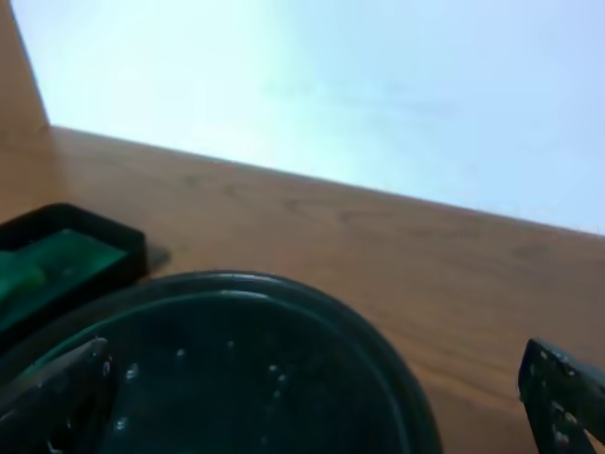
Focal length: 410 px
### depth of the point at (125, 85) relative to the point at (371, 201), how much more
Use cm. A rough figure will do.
20

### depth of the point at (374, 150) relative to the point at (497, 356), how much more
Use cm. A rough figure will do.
27

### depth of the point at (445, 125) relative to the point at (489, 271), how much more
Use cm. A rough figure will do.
10

